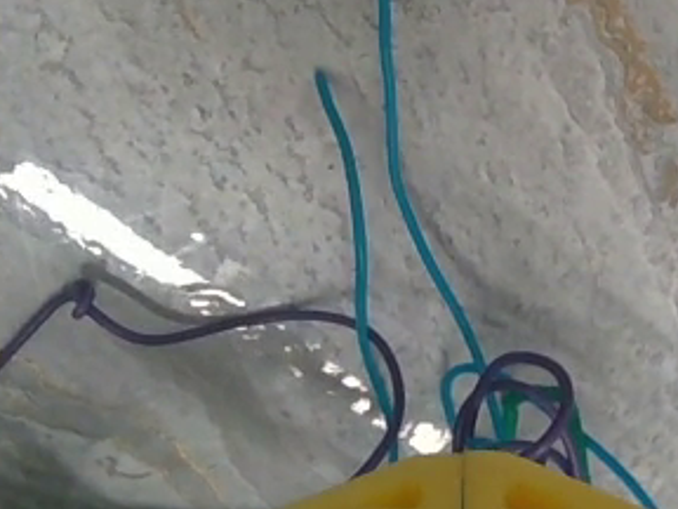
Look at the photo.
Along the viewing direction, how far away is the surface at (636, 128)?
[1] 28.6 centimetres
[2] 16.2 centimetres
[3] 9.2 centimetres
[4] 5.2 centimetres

[2]

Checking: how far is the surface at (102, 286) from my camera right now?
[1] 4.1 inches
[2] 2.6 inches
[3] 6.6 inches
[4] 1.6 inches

[3]

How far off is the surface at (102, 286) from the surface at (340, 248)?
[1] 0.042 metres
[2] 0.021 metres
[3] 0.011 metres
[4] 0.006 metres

[1]

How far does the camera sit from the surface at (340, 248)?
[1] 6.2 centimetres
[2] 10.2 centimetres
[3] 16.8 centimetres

[3]

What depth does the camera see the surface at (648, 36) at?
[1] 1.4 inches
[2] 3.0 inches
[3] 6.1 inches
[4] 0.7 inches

[3]

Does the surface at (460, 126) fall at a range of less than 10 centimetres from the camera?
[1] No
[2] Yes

[1]

